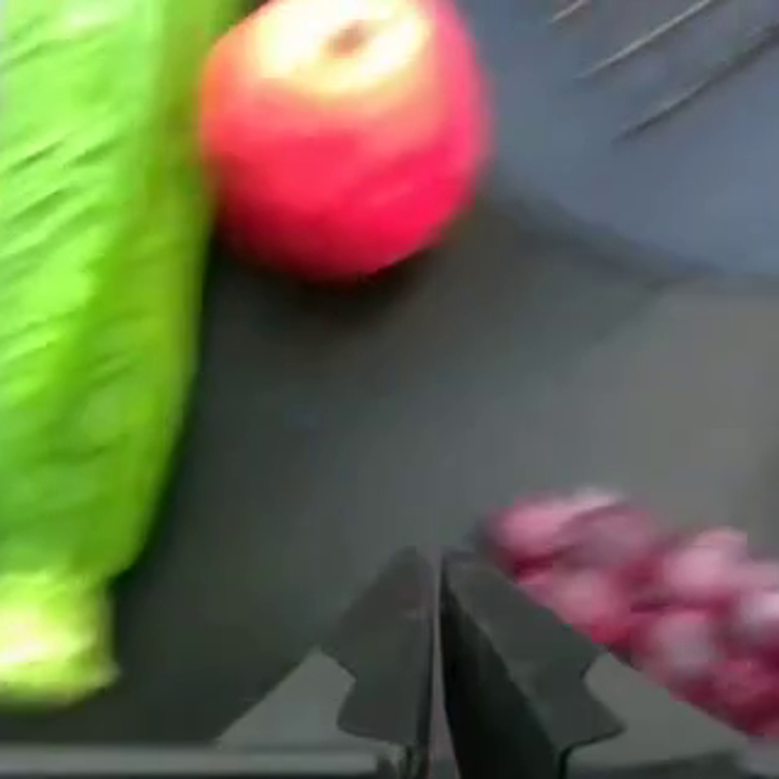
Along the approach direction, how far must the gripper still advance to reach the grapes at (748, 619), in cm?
About 6.3 centimetres, forward only.
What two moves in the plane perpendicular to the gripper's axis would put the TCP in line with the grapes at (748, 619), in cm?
It's 8.0 centimetres to the right and 4.6 centimetres down.
